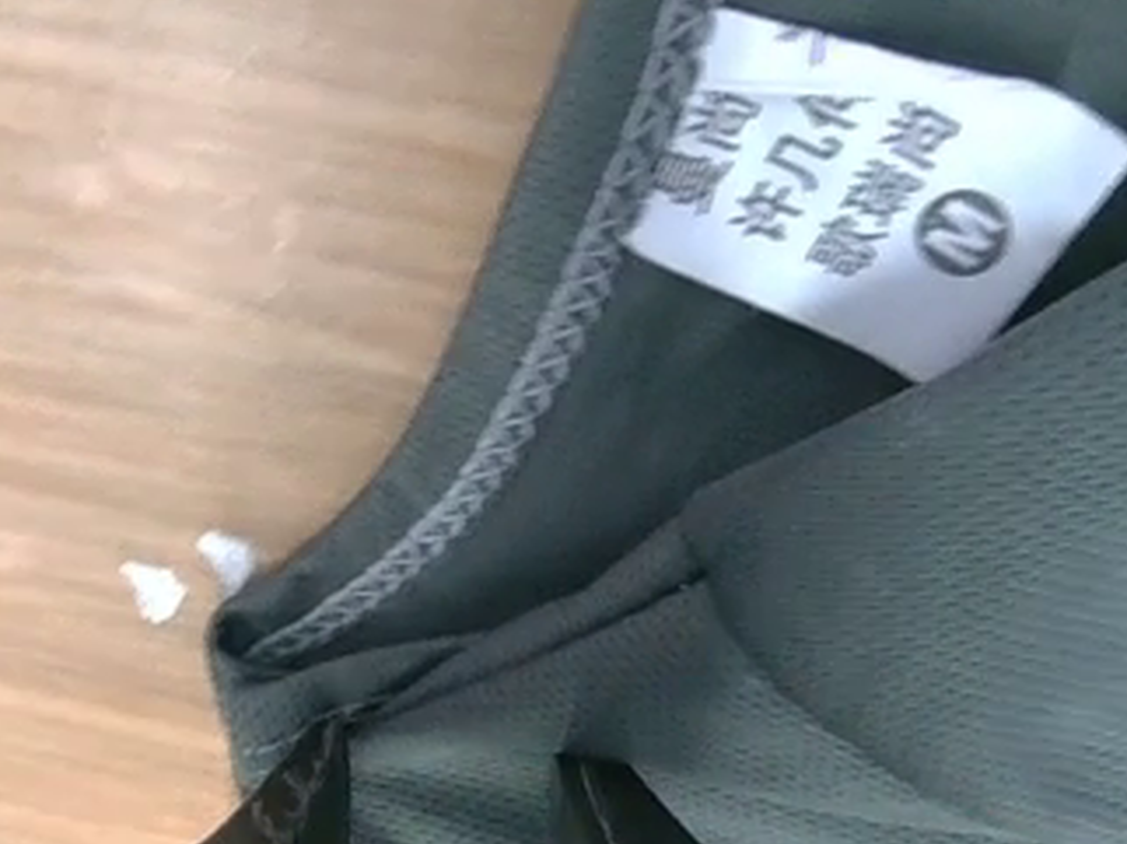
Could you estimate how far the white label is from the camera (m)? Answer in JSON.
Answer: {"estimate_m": 0.105}
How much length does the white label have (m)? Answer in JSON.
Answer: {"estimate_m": 0.031}
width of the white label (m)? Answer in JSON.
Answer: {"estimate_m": 0.022}
